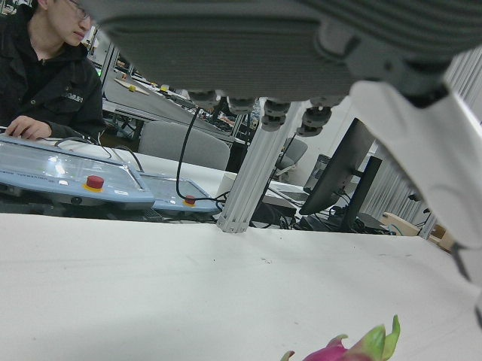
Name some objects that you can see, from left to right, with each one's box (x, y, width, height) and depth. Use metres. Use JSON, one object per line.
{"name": "red emergency stop button", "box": [84, 175, 20, 17], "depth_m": 0.617}
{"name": "gray chair", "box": [139, 121, 91, 49], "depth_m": 1.472}
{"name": "red emergency stop button", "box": [184, 196, 12, 11], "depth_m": 0.914}
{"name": "black computer monitor", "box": [300, 118, 81, 114], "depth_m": 1.097}

